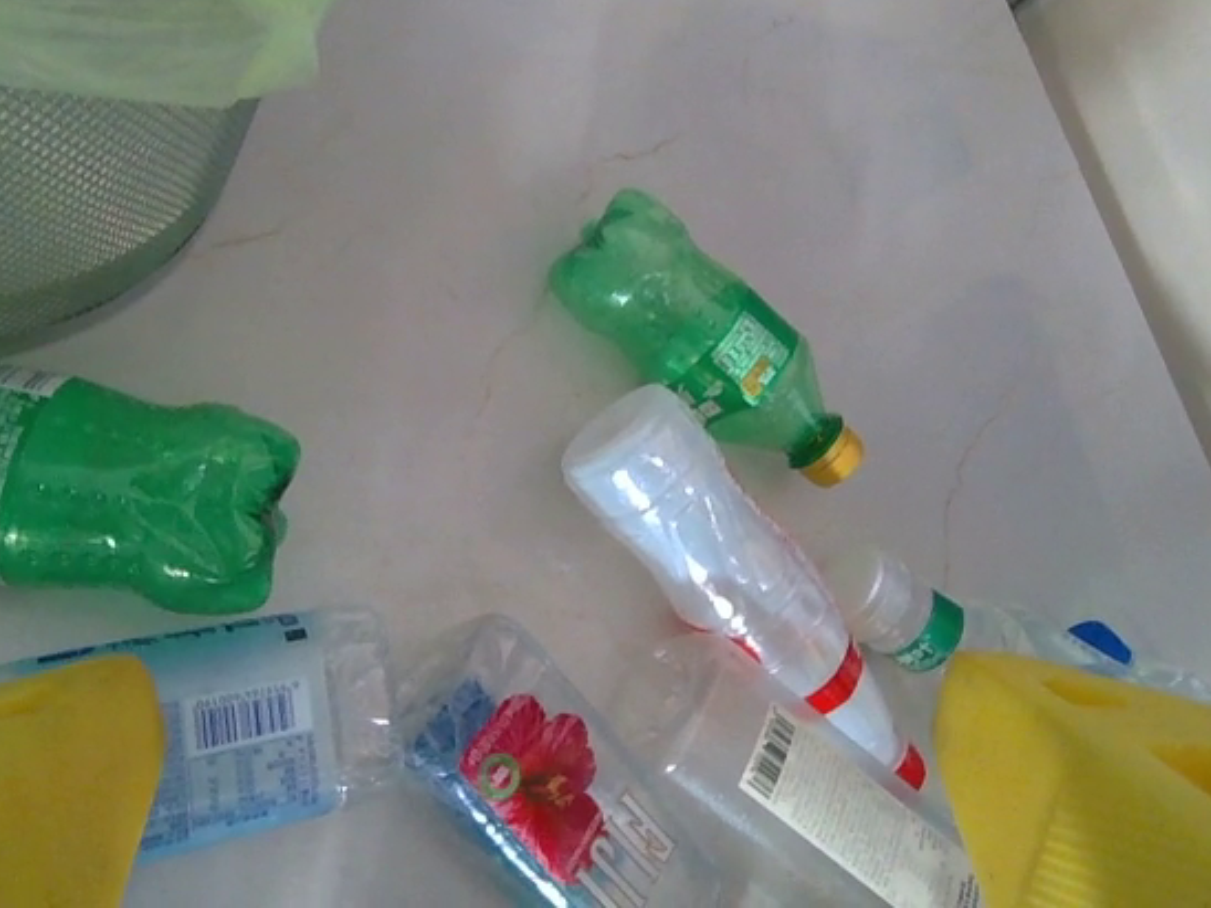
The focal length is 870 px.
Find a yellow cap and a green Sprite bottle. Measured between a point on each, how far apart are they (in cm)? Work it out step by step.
Yellow cap: pixel (834, 456), depth ≈ 38.5 cm
Green Sprite bottle: pixel (58, 489), depth ≈ 22.5 cm
Difference in the image plane ≈ 25.8 cm
Depth difference = 38.5 − 22.5 = 16.0 cm
Straight-line distance = √(difference in the image plane² + depth difference²) = √(25.8² + 16.0²) = 30.4 cm
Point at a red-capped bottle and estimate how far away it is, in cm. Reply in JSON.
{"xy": [725, 548], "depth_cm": 32.4}
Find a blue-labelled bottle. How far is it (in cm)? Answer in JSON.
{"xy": [244, 723], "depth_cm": 22.8}
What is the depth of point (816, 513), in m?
0.424
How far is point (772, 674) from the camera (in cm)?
32.1
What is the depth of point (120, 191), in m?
0.226
